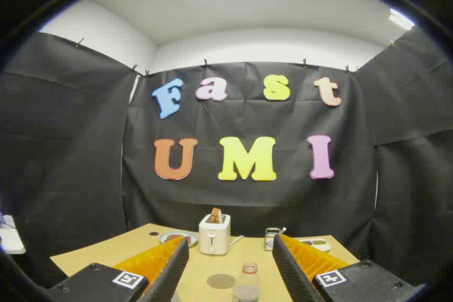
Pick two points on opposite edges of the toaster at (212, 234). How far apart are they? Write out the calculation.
Physical size ≈ 13.2 cm
Edges: (198, 234), (230, 234)
Size in pixels = 230 − 198 = 32 px
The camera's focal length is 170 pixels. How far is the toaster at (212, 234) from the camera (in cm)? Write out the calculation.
Depth = focal length × physical size ÷ size in pixels = 170 × 13.2 ÷ 32 = 70.1 cm
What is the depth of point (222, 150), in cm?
106.1
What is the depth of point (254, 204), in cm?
97.2
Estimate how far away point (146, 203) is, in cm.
112.0
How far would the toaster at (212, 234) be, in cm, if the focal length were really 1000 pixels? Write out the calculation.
Depth = focal length × physical size ÷ size in pixels = 1000 × 13.2 ÷ 32 = 412.5 cm
